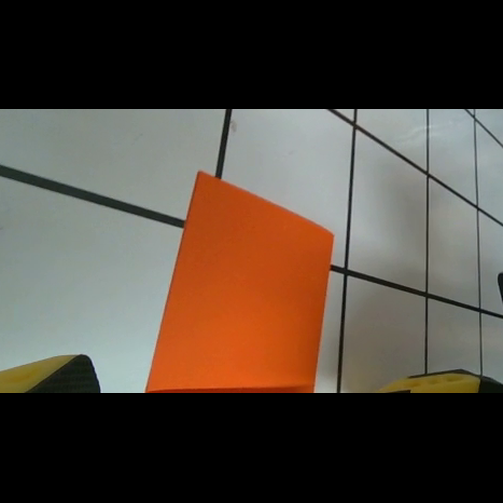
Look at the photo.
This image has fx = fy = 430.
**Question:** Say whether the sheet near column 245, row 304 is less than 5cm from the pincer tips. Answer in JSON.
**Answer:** {"answer": false}

